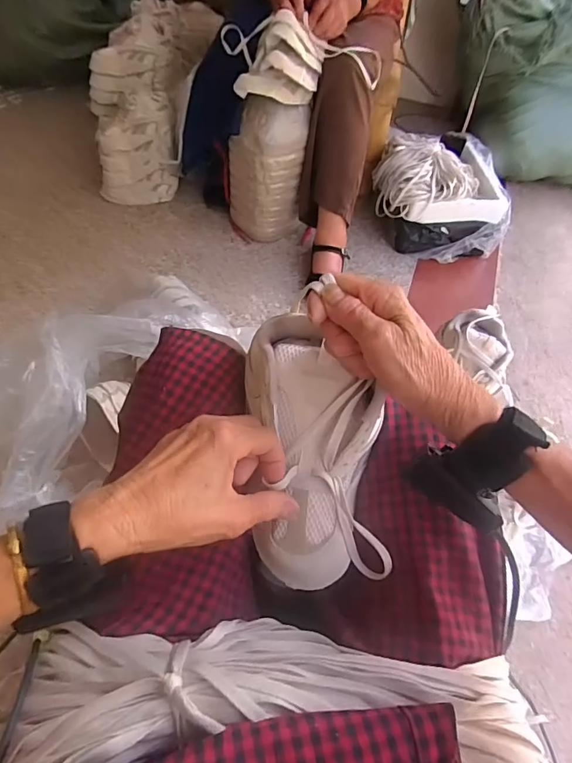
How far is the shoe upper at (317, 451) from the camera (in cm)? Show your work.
Endpoints: (302, 312), (317, 591)
Actual span ≈ 22.5 cm
Span in pixels = √((317 - 302)² + (591 - 312)²) = 279 px
Focal length ≈ 440 px
Distance = focal length × actual span / span in pixels = 440 × 22.5 / 279 = 35.5 cm
